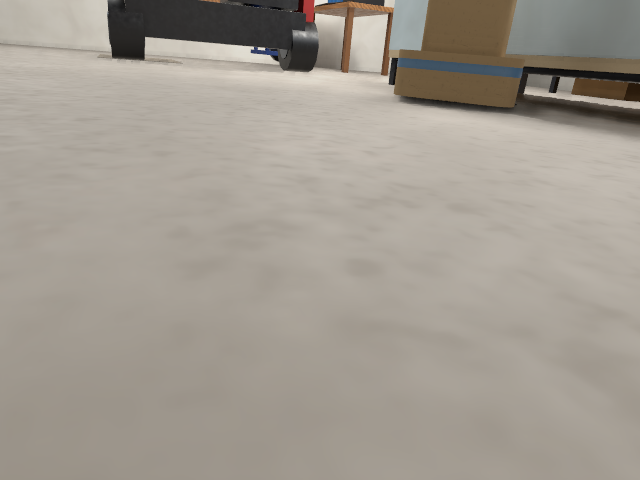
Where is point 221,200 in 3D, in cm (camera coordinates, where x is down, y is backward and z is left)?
(-4.1, -46.9, 10.1)

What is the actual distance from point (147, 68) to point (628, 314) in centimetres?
287.6

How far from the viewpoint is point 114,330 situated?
0.24 m

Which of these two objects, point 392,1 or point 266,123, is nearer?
point 266,123

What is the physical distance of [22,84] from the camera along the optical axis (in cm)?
133.7

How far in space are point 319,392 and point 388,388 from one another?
0.111 feet

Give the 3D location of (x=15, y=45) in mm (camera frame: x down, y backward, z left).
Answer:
(-2033, -4770, 3183)

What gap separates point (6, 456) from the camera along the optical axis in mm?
167

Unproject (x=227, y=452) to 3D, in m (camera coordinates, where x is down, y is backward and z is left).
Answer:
(0.082, -0.177, 0.036)

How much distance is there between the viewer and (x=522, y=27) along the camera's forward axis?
214.9cm

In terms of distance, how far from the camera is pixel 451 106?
1862 mm

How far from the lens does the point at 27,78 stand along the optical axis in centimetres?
152.0

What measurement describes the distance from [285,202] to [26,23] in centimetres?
612.3

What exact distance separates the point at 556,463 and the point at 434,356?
0.07 m

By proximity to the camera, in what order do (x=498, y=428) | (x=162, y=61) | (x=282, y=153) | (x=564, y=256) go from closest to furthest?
(x=498, y=428), (x=564, y=256), (x=282, y=153), (x=162, y=61)

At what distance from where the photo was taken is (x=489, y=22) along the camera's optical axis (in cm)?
178.8

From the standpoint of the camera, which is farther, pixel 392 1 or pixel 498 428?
pixel 392 1

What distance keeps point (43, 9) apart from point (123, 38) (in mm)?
2535

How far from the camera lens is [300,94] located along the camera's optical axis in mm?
1813

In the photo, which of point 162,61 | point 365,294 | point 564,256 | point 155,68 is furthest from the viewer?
point 162,61

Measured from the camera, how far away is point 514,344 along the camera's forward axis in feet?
0.86

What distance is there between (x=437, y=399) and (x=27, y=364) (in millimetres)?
193

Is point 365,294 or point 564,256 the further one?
point 564,256
